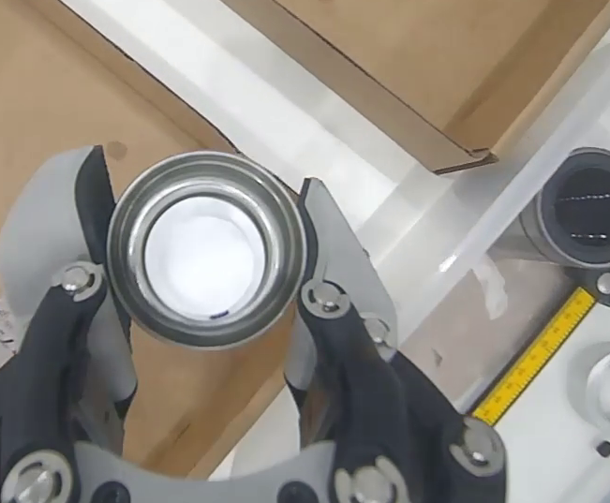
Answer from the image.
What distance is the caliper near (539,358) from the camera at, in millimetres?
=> 282 mm
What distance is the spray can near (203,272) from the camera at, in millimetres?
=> 107 mm
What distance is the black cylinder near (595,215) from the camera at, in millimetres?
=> 216 mm
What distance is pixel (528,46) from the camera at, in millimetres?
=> 268 mm
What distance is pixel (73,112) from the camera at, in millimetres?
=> 239 mm
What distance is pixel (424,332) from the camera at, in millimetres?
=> 279 mm
